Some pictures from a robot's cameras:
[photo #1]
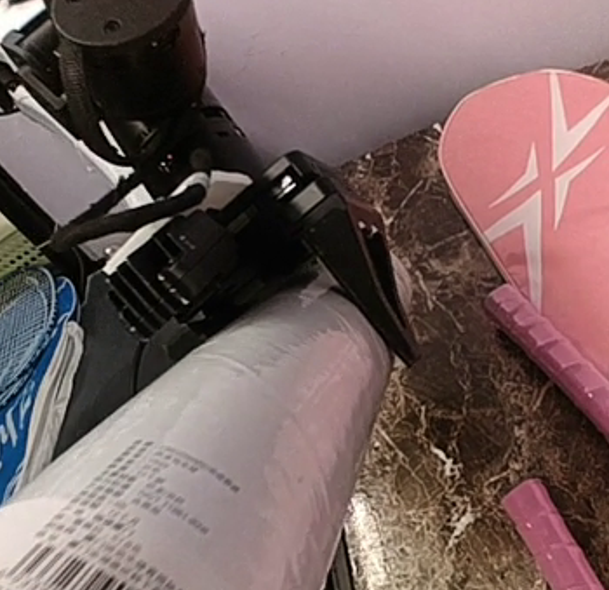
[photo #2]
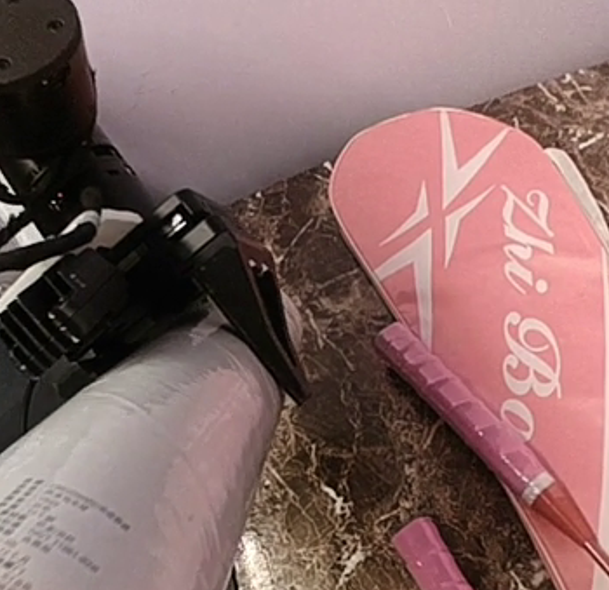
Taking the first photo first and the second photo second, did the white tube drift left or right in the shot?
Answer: Left.
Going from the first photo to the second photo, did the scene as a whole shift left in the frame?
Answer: Yes.
